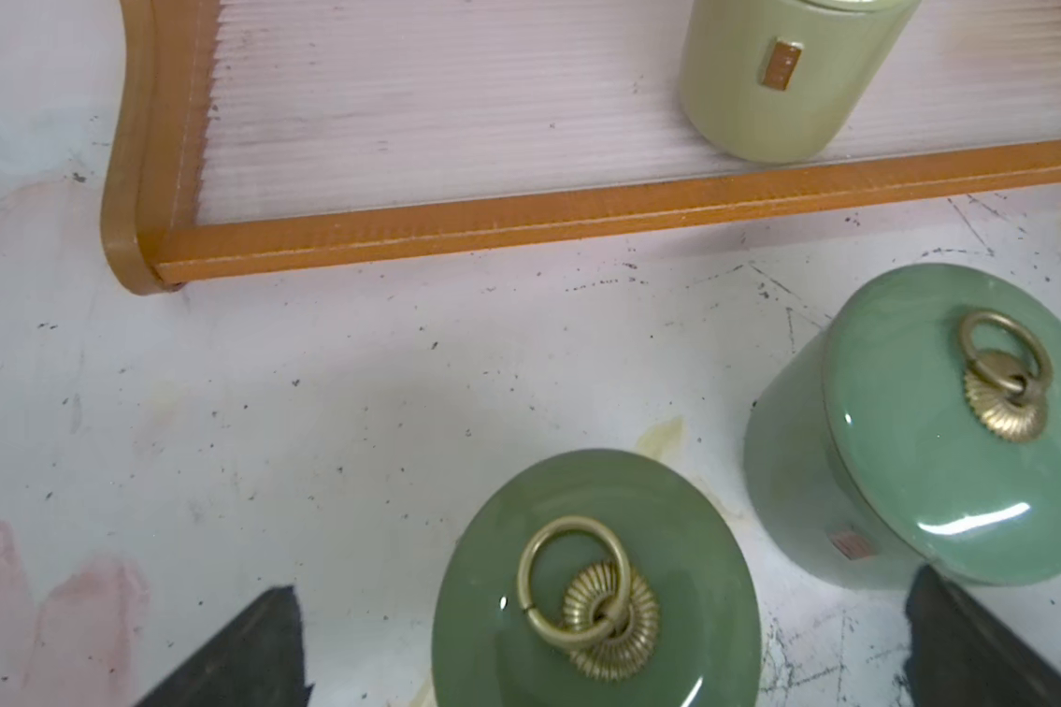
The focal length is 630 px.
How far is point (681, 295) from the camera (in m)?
0.265
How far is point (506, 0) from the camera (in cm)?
31.5
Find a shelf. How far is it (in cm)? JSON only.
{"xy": [677, 197], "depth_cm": 25.7}
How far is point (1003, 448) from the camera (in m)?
0.152
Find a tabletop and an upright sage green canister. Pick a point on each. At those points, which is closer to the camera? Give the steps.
Tabletop: pixel (17, 401), depth ≈ 22.0 cm
Upright sage green canister: pixel (595, 692), depth ≈ 12.9 cm
Depths: 12.9 < 22.0
Answer: upright sage green canister
